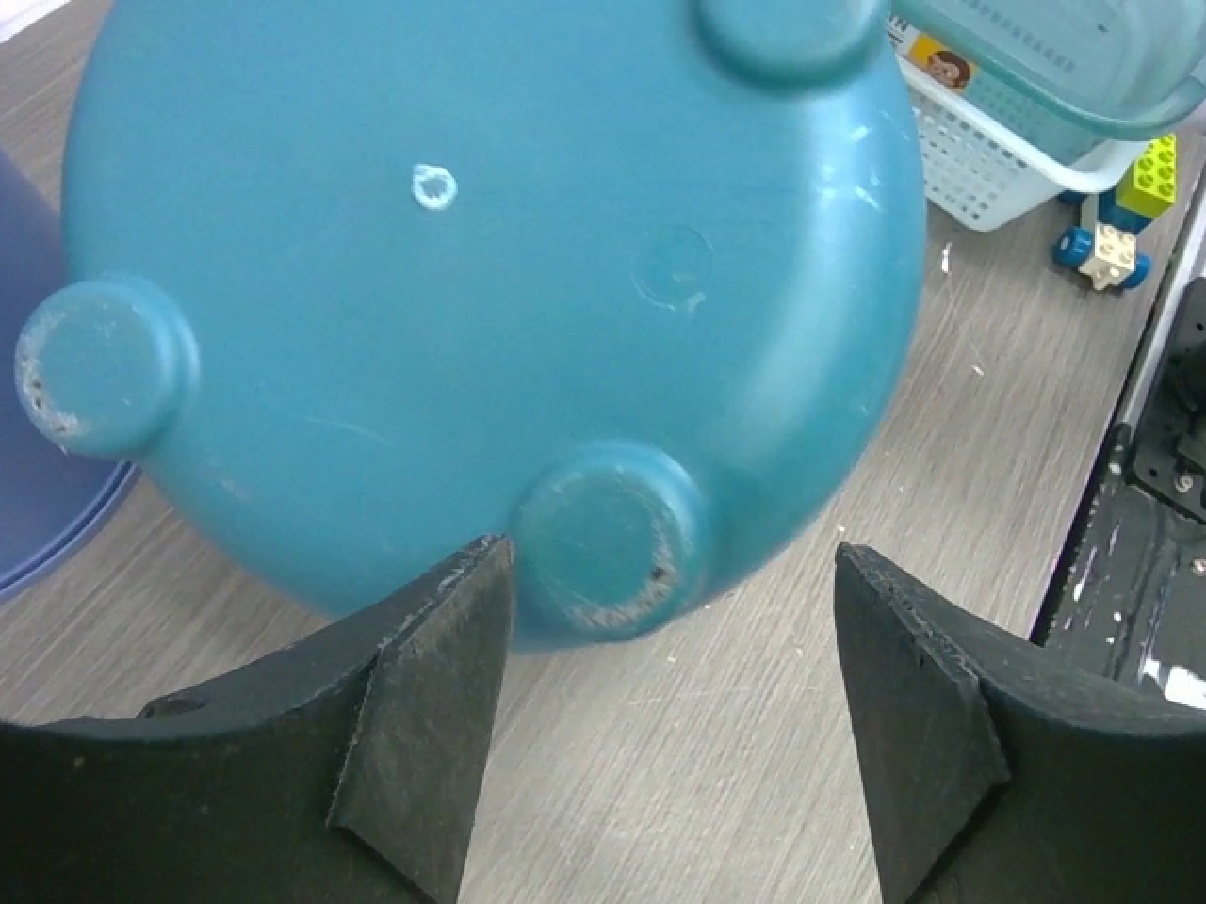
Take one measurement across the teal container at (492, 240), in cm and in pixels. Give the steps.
Actual size ≈ 17.4 cm
Opposite edges: (29, 324), (912, 324)
Apparent size = 912 − 29 = 883 px
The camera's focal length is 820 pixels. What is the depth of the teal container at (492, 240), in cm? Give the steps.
Depth = focal length × actual size / apparent size = 820 × 17.4 / 883 = 16.2 cm
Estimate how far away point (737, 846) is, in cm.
39.9
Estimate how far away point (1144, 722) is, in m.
0.066
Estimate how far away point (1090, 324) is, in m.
0.581
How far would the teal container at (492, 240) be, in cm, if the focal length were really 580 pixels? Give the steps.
Depth = focal length × actual size / apparent size = 580 × 17.4 / 883 = 11.4 cm
